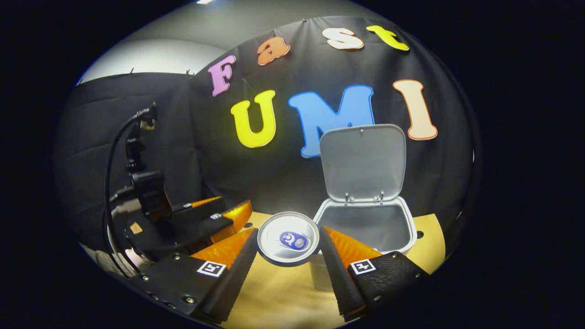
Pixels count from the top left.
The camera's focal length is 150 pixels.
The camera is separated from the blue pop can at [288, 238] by 12.8 cm.
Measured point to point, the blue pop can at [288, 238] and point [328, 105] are 52.1 cm apart.
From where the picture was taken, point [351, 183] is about 31.8 cm away.
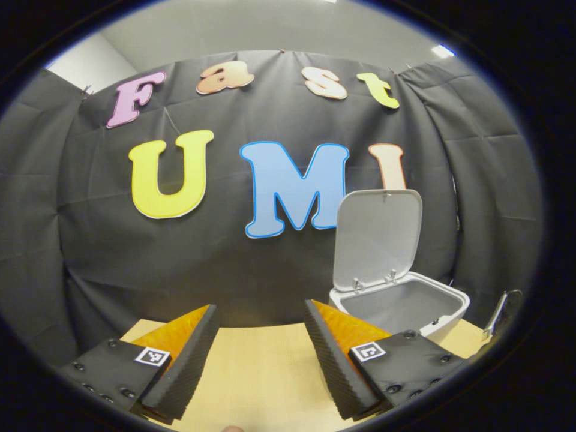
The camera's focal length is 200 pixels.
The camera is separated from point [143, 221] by 53.3 cm.
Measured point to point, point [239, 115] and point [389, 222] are 64.0 cm apart.
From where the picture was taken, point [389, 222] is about 37.9 cm away.
